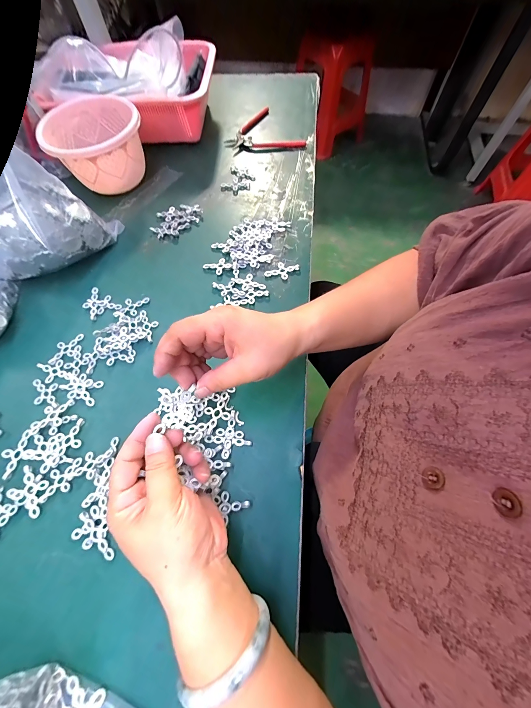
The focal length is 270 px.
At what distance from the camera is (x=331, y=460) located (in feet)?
0.863

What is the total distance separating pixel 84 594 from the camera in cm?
23.7

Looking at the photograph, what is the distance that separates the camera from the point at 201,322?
0.673 feet

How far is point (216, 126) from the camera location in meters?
0.540

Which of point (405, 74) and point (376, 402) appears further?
point (405, 74)

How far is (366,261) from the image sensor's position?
4.100 feet

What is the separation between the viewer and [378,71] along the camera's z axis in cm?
148.3

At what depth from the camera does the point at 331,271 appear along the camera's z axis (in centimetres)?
123.9

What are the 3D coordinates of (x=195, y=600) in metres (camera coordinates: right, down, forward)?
(-0.044, 0.156, 0.169)

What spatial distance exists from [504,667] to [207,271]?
41.0 centimetres

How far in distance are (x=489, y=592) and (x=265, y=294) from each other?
321 millimetres

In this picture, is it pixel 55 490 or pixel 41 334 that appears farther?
pixel 41 334

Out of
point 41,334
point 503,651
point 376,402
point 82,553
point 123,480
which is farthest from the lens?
point 41,334

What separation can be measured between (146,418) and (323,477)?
0.166 metres

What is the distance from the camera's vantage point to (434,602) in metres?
0.137

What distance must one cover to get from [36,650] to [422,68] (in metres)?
2.394

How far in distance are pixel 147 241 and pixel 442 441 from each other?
0.443m

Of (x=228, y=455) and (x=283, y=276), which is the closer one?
(x=228, y=455)

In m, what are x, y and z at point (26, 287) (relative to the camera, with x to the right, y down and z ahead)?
(-0.347, -0.097, 0.390)

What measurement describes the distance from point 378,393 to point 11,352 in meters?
0.430

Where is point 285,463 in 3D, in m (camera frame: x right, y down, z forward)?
(0.021, 0.112, 0.275)

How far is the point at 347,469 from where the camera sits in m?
0.250

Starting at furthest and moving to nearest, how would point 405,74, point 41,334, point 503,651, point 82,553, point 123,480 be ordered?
1. point 405,74
2. point 41,334
3. point 82,553
4. point 123,480
5. point 503,651
